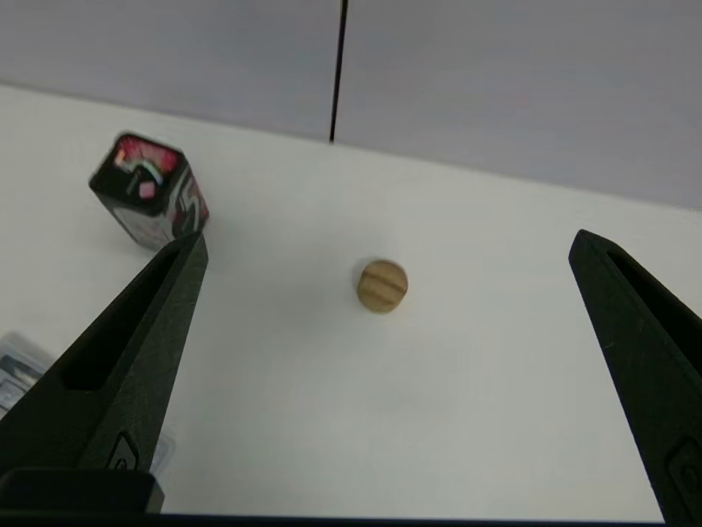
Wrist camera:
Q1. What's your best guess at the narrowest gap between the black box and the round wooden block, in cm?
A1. 11 centimeters

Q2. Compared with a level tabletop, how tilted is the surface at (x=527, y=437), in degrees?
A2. 0 degrees

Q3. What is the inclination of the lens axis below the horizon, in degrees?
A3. 68 degrees

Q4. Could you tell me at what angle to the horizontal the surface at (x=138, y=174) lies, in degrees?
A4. 2 degrees

